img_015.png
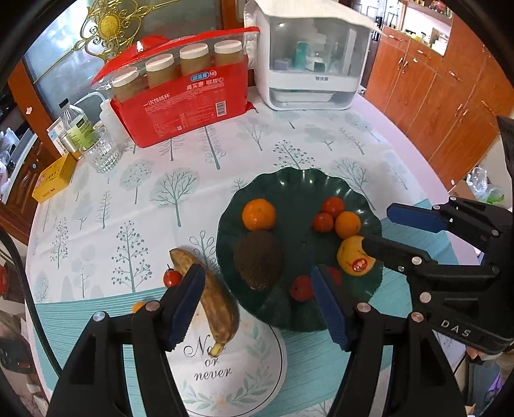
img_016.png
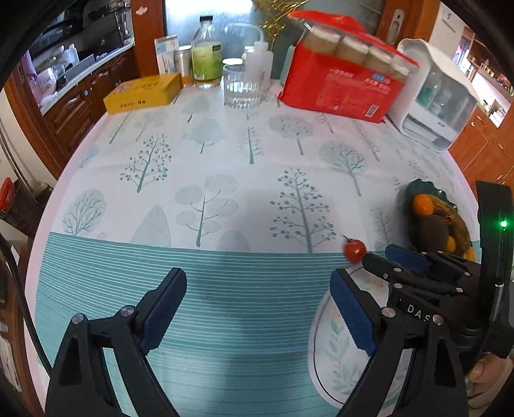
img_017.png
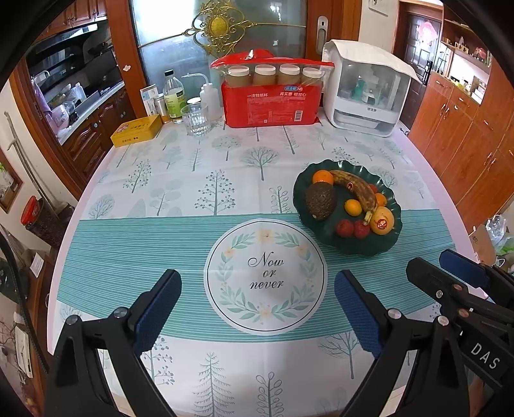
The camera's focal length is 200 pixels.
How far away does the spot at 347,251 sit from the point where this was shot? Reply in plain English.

Its depth is about 307 mm.

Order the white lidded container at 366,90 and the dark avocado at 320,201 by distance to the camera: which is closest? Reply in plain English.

The closer one is the dark avocado.

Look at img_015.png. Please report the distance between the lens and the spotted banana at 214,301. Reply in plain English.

It's roughly 213 mm from the lens.

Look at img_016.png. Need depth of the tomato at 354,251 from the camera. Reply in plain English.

I'd estimate 203 mm.

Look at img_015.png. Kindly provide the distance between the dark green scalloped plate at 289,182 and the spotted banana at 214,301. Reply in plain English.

It's about 206 mm.

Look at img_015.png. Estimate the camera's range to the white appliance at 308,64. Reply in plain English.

The camera is 323 mm from the white appliance at 308,64.

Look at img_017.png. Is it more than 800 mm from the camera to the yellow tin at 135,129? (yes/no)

no

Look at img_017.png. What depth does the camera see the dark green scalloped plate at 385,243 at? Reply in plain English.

Roughly 306 mm from the viewpoint.

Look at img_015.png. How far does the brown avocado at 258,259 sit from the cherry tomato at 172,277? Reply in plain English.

Estimated: 119 mm.

